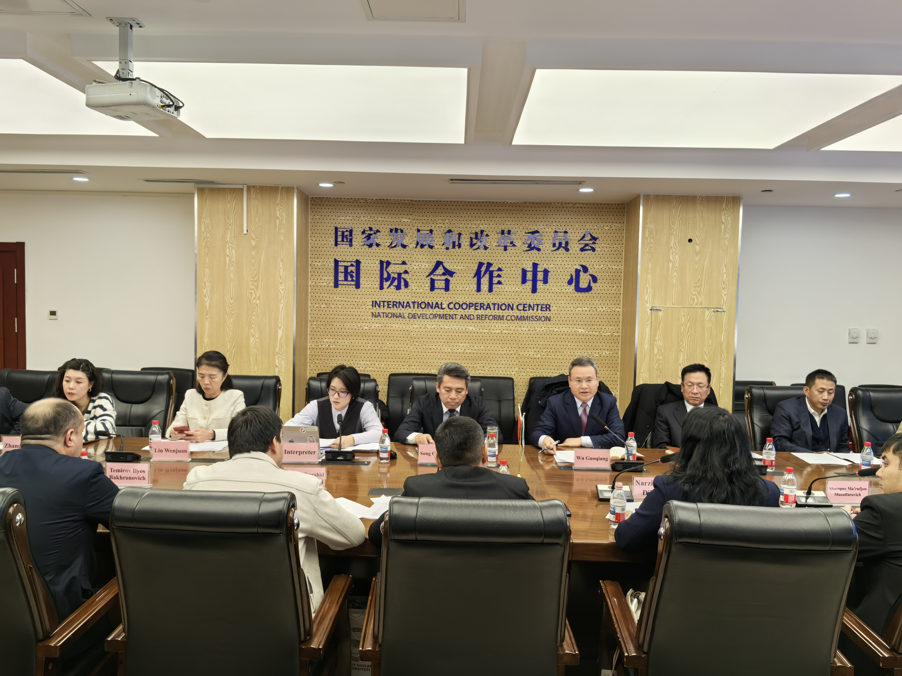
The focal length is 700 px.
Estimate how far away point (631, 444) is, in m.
3.811
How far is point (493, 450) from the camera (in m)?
3.885
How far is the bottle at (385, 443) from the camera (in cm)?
395.0
